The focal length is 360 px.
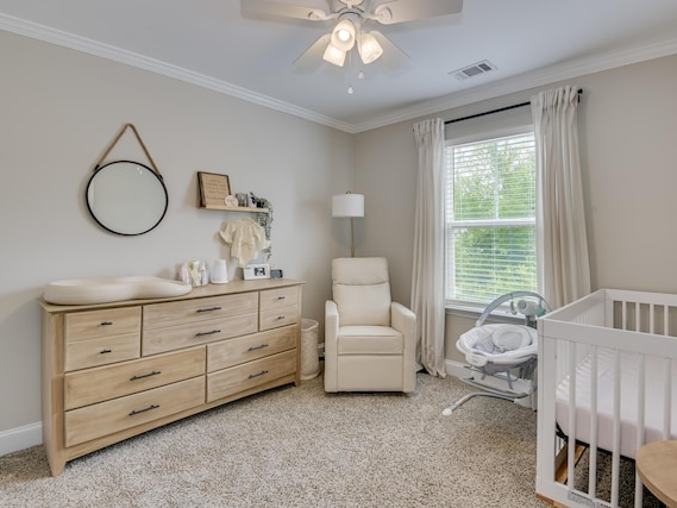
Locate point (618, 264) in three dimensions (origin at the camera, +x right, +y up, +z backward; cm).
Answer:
(194, -7, -252)

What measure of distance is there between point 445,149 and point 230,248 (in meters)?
2.14

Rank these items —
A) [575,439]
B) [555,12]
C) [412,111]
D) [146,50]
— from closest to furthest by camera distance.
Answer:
[575,439], [555,12], [146,50], [412,111]

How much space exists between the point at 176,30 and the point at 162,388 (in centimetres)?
221

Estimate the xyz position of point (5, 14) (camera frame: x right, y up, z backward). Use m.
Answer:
(-1.87, 1.34, -2.00)

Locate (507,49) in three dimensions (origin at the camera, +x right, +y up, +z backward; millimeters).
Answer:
(1130, 1371, -2422)

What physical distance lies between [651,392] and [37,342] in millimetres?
3334

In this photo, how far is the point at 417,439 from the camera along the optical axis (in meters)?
2.22

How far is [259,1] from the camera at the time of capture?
161 cm

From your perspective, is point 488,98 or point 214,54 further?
point 488,98

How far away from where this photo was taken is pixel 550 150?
2.67m

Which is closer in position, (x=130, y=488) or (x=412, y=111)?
(x=130, y=488)

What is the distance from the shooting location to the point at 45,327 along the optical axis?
1.99 m

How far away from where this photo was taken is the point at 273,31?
2.20 meters

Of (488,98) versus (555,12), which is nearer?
(555,12)

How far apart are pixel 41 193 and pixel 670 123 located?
397 cm

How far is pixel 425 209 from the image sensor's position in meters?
3.37

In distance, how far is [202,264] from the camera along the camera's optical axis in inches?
113

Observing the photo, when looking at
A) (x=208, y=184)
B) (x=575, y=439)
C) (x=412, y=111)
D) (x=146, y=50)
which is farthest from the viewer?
(x=412, y=111)

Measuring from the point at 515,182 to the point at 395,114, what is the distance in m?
1.38

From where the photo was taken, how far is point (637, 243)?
8.04ft

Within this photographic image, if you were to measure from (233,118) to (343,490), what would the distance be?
2819mm

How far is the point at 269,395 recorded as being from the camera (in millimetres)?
2828
